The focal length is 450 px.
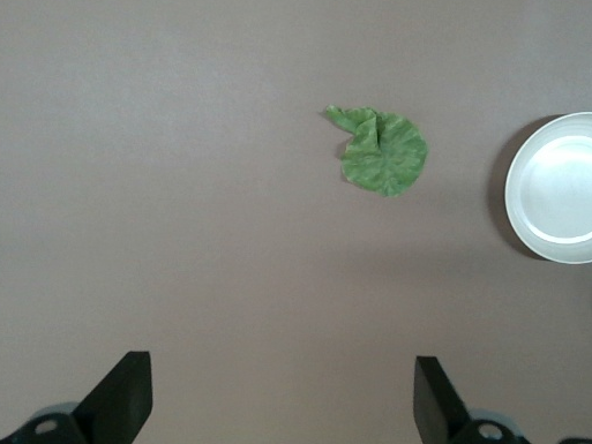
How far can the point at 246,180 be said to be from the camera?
599 millimetres

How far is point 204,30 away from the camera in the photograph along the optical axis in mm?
566

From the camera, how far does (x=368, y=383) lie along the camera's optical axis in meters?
0.644

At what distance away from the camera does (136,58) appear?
1.887 feet

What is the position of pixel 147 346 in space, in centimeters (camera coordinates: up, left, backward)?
(-17.7, 21.1, -64.6)

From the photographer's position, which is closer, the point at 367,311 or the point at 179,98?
the point at 179,98

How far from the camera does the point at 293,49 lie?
566mm

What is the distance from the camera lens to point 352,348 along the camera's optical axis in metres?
0.636

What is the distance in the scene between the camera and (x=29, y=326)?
2.122 feet

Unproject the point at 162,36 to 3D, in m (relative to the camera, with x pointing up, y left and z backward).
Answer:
(0.238, 0.171, -0.569)

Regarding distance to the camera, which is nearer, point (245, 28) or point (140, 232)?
point (245, 28)

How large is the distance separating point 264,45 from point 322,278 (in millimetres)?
317

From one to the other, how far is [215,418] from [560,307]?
51.8 cm

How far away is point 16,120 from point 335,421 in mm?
605

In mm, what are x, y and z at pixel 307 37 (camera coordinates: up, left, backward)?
(236, -15, -563)

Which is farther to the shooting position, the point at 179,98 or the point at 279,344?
the point at 279,344

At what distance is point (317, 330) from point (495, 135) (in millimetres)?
358

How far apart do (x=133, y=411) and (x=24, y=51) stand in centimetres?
60.1

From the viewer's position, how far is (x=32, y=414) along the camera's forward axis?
67.1 cm

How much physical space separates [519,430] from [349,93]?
0.545 metres

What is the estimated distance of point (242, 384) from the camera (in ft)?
2.138
